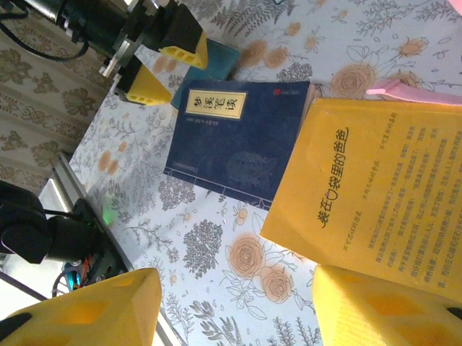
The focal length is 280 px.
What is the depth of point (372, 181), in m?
0.211
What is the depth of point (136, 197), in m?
0.417
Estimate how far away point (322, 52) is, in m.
0.297
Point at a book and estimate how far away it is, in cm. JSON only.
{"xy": [236, 127], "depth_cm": 32.3}
